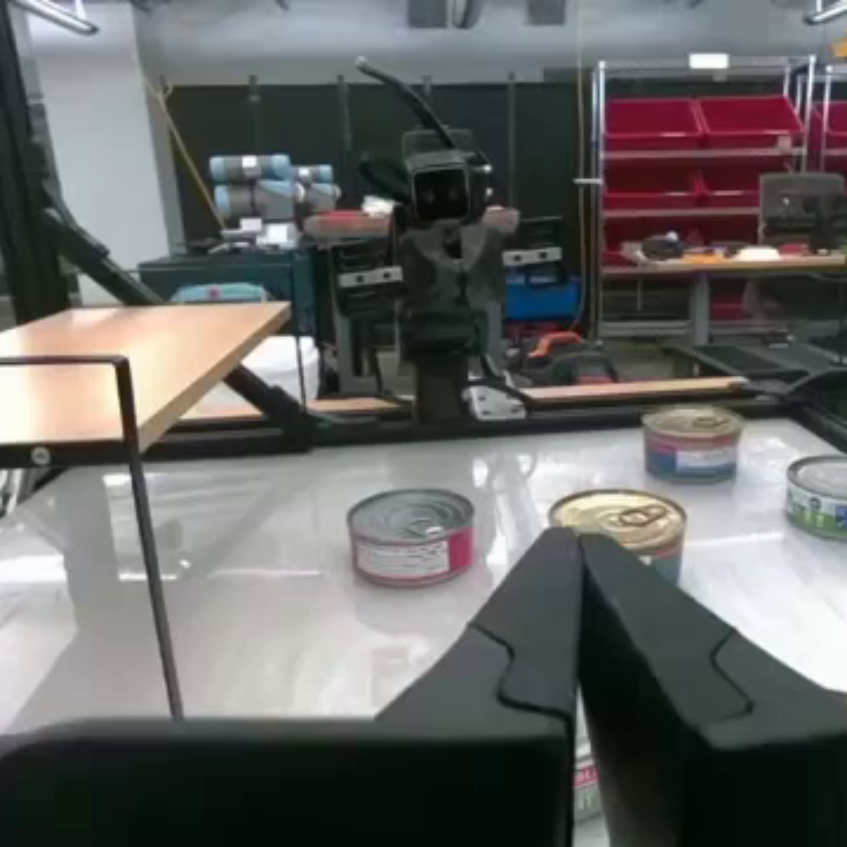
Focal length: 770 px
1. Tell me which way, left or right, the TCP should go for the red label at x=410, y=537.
Left
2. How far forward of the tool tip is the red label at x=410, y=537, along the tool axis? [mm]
About 331 millimeters
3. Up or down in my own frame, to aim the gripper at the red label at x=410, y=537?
Down
